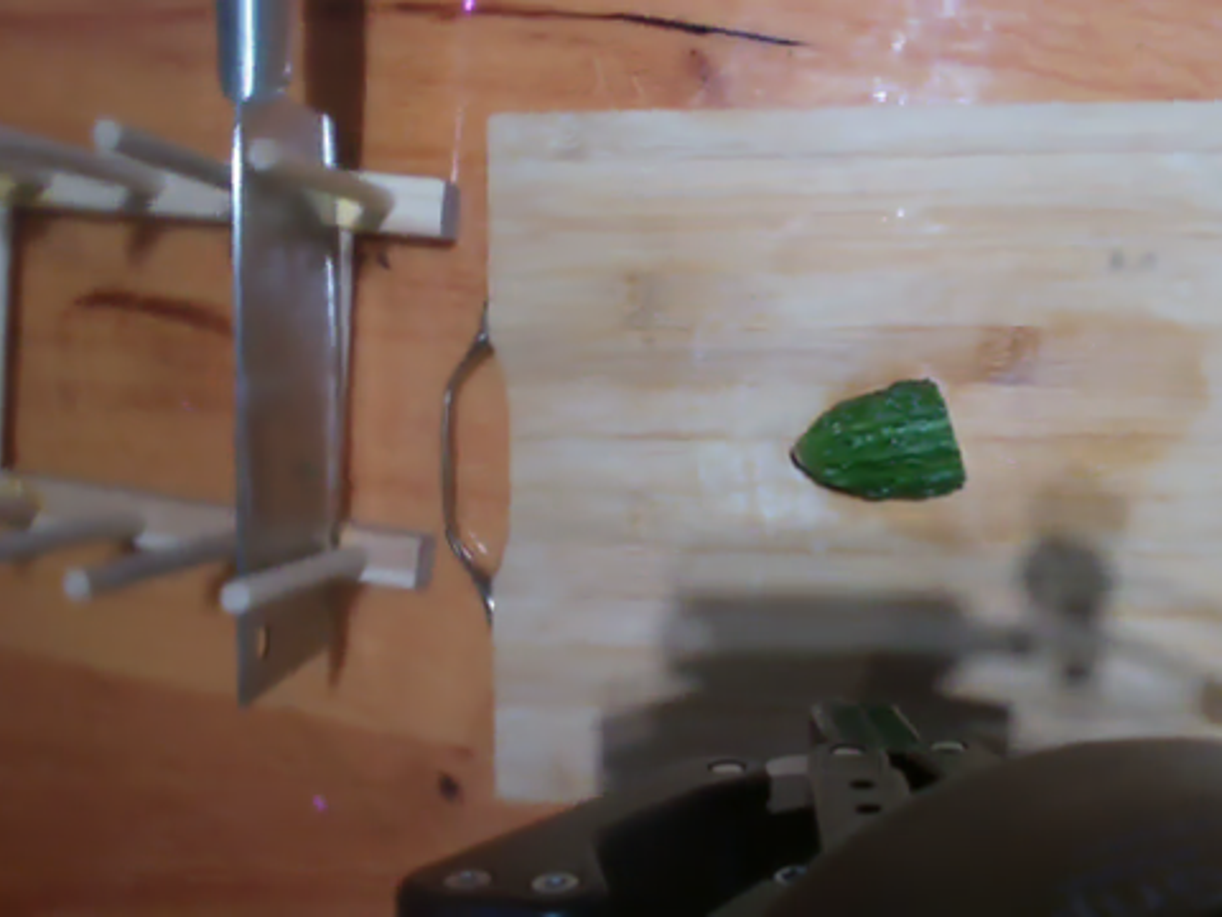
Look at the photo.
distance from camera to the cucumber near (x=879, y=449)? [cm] 36 centimetres
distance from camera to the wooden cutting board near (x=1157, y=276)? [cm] 38 centimetres
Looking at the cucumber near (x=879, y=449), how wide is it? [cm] 3 centimetres
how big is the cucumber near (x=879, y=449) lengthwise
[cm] 5 centimetres
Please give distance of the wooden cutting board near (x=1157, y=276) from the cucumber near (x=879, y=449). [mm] 111 millimetres
